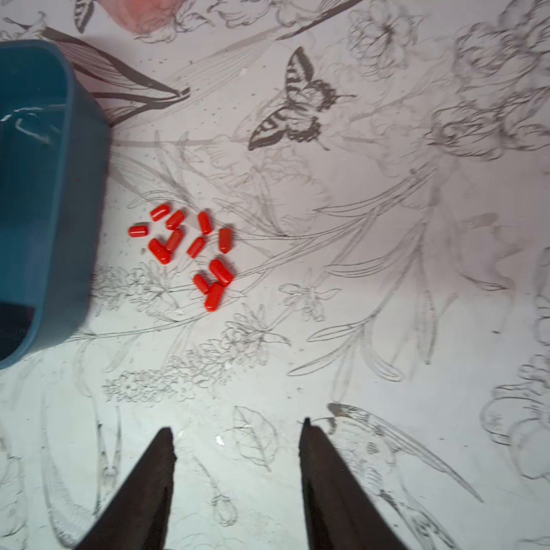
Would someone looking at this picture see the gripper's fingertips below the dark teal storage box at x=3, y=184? Yes.
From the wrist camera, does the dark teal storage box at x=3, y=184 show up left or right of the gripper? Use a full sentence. Aligning the TCP with the dark teal storage box at x=3, y=184 requires a shift to the left.
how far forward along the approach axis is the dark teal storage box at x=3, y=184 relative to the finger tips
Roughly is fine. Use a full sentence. The forward distance from the fingertips along the approach axis to the dark teal storage box at x=3, y=184 is 26 cm.
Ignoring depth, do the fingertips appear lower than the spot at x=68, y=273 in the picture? Yes.
